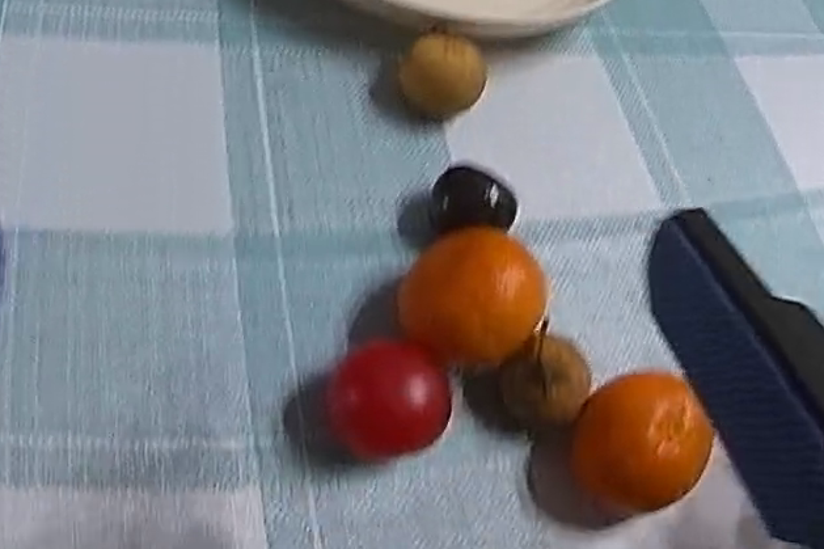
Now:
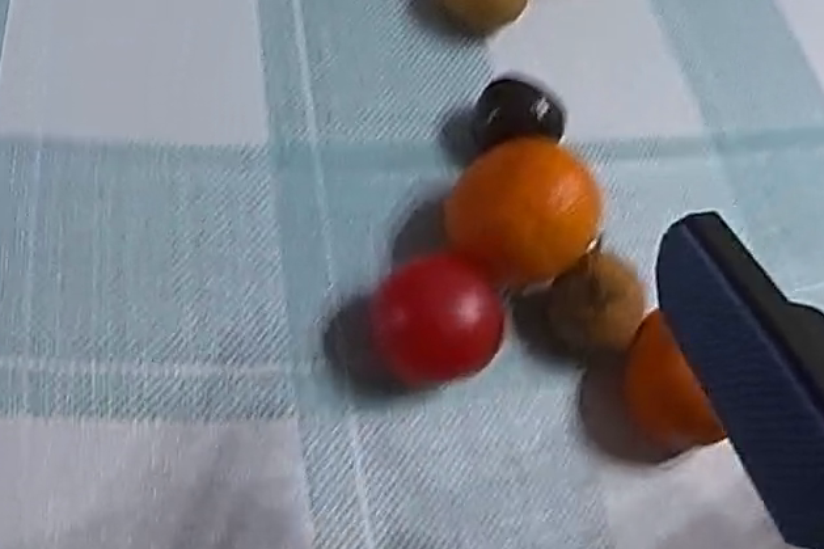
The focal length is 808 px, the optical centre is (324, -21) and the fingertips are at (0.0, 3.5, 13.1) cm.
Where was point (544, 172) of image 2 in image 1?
[490, 262]
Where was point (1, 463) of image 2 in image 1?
out of view
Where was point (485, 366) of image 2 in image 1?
[435, 441]
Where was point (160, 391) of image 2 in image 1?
[131, 463]
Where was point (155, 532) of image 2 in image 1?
out of view
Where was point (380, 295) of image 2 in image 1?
[336, 376]
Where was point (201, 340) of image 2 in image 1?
[168, 417]
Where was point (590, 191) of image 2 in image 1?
[535, 280]
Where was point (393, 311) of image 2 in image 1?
[347, 391]
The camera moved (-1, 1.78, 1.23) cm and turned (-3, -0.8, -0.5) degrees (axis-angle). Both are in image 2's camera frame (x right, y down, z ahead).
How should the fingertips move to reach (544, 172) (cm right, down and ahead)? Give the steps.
In image 1: (490, 262)
Lens distortion: noticeable, but triangulation still works here
With the camera's turn undone = (490, 262) rotated by (3, 0.8, 0.5) degrees = (497, 218)
Disparity in x = 497 - 544 = -47 px
Pixels from centre = 497 - 324 = 173 px
Depth = (focal length * move right - pixels from centre * move ahead) / disparity = (808 * (-1) - 173 * 1.23) / (-47) = (-808 - 212.79) / (-47) = -1020.79 / (-47) = 21.7 cm
Right of the camera: about 6.2 cm
Down from the camera: about 5.4 cm
Offset = (right, down, depth) - fingertips = (6.2, 5.4, 21.7) - (0.0, 3.5, 13.1) = (6.2, 1.9, 8.6) cm
If I closed now, would that point be between the fingertips? no
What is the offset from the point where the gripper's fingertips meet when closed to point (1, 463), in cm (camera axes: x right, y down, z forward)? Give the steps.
In image 1: out of view, so can't triangulate
Depth: about 16.1 cm
Right of the camera: about -7.9 cm
Down from the camera: about 11.9 cm
Offset = (right, down, depth) - fingertips = (-7.9, 11.9, 16.1) - (0.0, 3.5, 13.1) = (-7.9, 8.4, 3.0) cm
If I closed now, would that point be between the fingertips? no
